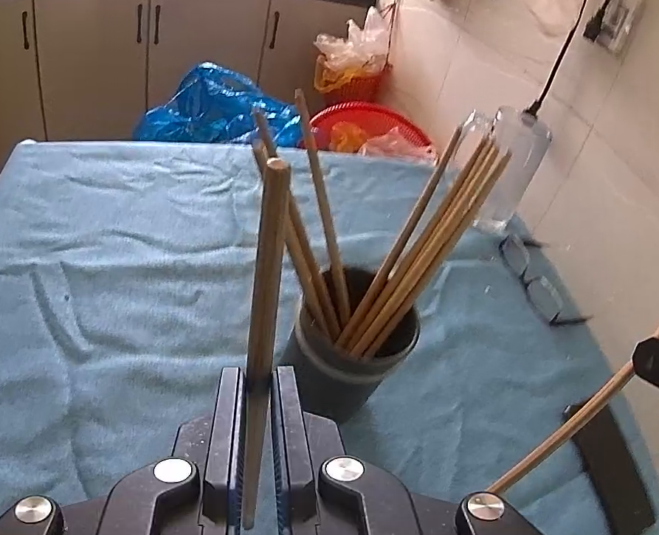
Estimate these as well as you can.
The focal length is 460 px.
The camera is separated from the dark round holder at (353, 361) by 27 cm.
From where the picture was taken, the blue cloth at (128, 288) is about 37 cm away.
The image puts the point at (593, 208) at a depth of 64 cm.
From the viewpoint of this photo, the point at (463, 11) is 89 cm away.
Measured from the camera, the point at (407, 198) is 59 cm away.
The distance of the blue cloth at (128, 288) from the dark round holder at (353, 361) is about 22 cm.
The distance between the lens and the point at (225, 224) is 46 cm.
